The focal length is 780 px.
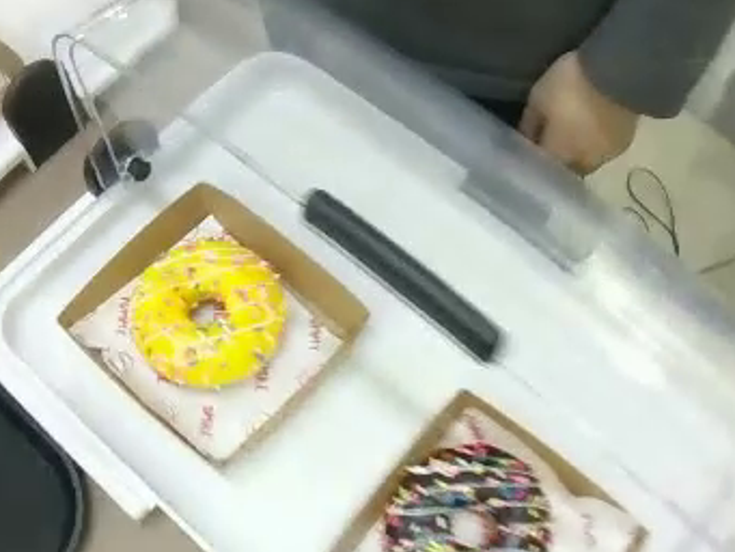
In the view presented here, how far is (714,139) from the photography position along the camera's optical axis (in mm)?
1609

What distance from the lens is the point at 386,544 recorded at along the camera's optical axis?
400mm

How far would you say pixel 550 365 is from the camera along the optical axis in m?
0.28

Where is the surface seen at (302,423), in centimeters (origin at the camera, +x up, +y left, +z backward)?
(-8.7, 3.7, -45.0)

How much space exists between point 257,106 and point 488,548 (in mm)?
252

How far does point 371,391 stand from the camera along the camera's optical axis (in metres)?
0.46

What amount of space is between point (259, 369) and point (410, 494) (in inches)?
4.73

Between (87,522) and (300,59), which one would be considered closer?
(300,59)

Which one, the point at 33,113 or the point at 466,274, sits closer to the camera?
the point at 466,274

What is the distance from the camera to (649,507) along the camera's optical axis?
0.42 meters

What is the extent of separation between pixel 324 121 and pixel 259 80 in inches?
1.39

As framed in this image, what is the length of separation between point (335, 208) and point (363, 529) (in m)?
0.20

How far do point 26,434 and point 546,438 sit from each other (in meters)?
0.32

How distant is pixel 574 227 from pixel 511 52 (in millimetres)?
288

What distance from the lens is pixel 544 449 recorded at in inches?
16.74

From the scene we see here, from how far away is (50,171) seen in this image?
1.700ft

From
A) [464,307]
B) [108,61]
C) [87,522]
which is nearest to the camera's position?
[464,307]

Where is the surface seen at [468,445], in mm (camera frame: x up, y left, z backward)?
(-93, -58, -424)

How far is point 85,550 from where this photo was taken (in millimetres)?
412

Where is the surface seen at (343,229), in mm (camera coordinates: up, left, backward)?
(17, 8, -284)

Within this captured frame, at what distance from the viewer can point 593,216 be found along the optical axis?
343 mm

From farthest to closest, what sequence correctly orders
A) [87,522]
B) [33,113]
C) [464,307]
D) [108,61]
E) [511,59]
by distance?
[511,59] > [33,113] > [87,522] > [108,61] > [464,307]

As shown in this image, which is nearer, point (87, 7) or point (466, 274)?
point (466, 274)
